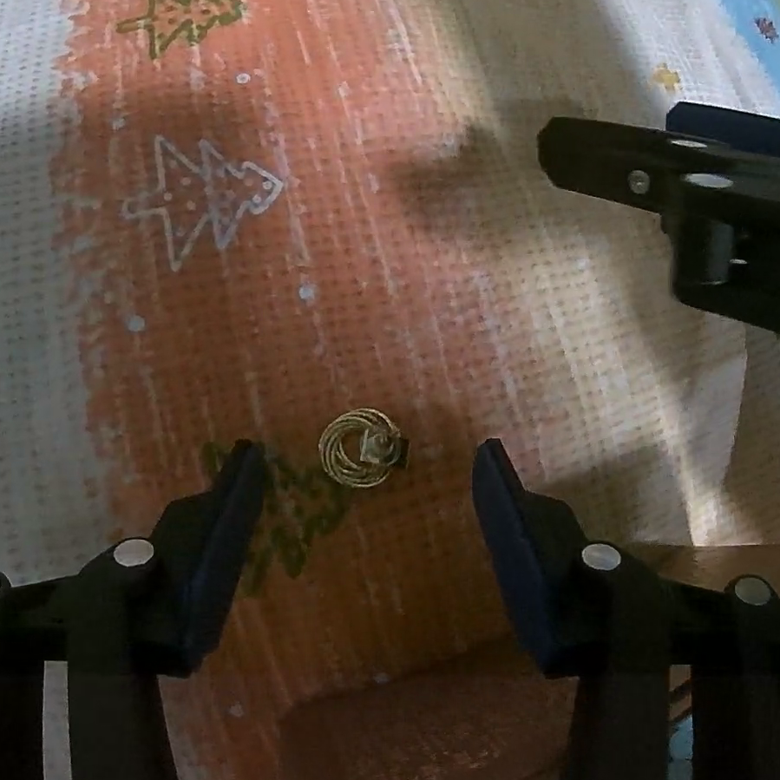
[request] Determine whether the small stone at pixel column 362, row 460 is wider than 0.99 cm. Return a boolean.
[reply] True
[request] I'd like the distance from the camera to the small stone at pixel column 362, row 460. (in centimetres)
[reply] 12.8
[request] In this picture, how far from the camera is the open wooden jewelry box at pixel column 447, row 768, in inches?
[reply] 2.7
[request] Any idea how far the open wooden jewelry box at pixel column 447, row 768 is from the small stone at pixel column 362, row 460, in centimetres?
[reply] 7.5
